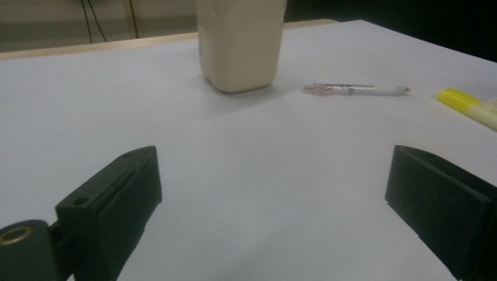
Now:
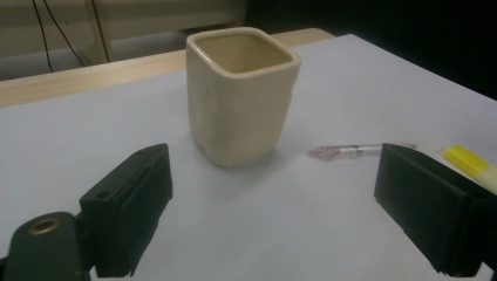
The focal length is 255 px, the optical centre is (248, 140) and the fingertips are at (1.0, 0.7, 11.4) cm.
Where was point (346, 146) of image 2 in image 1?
[339, 85]
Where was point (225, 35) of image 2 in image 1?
out of view
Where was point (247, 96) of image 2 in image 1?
[242, 18]
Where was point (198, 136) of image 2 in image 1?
[206, 70]
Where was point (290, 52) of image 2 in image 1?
out of view
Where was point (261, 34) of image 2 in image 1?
out of view
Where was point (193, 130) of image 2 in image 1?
[203, 68]
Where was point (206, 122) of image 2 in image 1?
[211, 49]
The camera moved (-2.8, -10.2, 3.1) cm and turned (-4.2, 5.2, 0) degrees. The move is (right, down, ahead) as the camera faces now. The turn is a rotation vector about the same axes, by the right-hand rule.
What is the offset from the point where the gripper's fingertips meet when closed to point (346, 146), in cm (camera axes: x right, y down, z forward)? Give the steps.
Match in image 1: (339, 85)
Lens distortion: small
With the camera's turn undone = (339, 85) rotated by (4.2, -5.2, 0) degrees = (315, 67)
Shift in y = 67 − 146 = -79 px
Pixels from centre = 67 − 140 = -73 px
Depth = (focal length × move down − pixels from centre × move ahead) / shift = (255 × (-10.2) − (-73) × 3.1) / (-79) = (-2601 − (-226.3)) / (-79) = -2374.7 / (-79) = 30.1 cm
Right of the camera = (x − centre x) × depth / focal length = (346 − 248) × 30.1 / 255 = 11.6 cm
Down from the camera = (y − centre y) × depth / focal length = (146 − 140) × 30.1 / 255 = 0.7 cm
From the fingertips = (right, down, depth) − fingertips = (11.6, 0.7, 30.1) − (1.0, 0.7, 11.4) = (10.6, 0.0, 18.7) cm
If I closed now, would that point be between the fingertips? no
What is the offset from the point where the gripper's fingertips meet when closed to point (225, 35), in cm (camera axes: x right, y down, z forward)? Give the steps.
Match in image 1: out of view, so can't triangulate
Depth ≈ 23.9 cm
Right of the camera = (x − centre x) × depth / focal length = (225 − 248) × 23.9 / 255 = -2.2 cm
Down from the camera = (y − centre y) × depth / focal length = (35 − 140) × 23.9 / 255 = -9.8 cm
From the fingertips = (right, down, depth) − fingertips = (-2.2, -9.8, 23.9) − (1.0, 0.7, 11.4) = (-3.2, -10.5, 12.5) cm
If I closed now, would that point be between the fingertips? no
